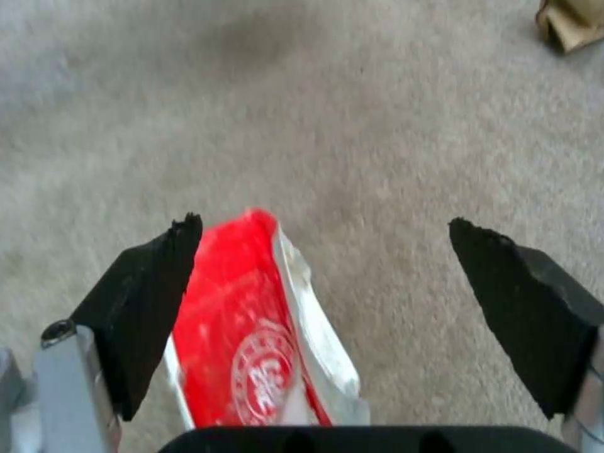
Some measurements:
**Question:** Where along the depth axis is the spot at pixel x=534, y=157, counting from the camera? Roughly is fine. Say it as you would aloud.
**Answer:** Two hundred ninety-six millimetres

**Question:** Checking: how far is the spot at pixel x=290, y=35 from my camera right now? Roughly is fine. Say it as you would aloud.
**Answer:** Three hundred forty-five millimetres

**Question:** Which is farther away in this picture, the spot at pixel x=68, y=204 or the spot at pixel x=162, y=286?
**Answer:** The spot at pixel x=68, y=204

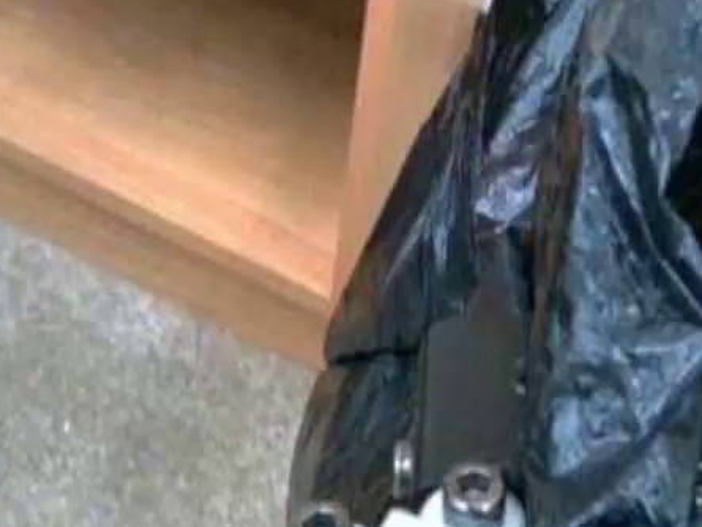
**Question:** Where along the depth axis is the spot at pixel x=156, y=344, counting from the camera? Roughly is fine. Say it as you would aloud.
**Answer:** Five hundred three millimetres

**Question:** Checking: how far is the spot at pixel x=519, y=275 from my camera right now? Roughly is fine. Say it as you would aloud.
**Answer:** One hundred twenty-two millimetres

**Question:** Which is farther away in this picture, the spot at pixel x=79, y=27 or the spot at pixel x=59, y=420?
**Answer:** The spot at pixel x=79, y=27

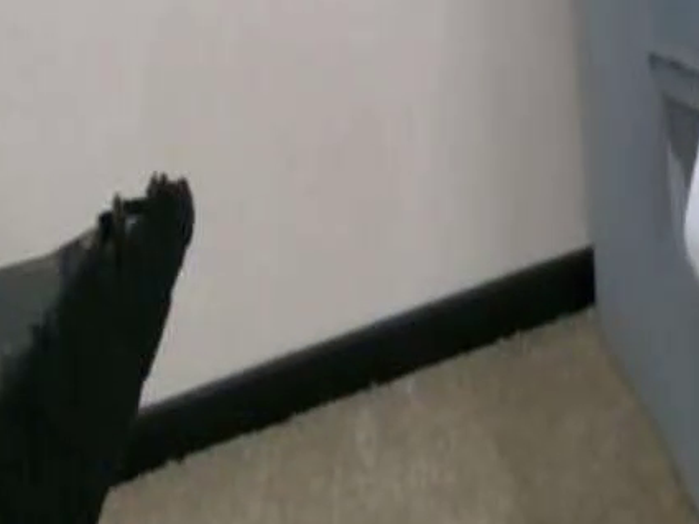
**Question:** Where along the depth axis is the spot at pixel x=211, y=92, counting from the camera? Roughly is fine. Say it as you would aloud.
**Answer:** Six hundred seventy-six millimetres

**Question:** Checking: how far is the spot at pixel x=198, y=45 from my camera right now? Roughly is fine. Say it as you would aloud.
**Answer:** Six hundred sixty-one millimetres

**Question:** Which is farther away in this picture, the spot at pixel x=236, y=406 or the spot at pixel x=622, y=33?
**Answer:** The spot at pixel x=236, y=406

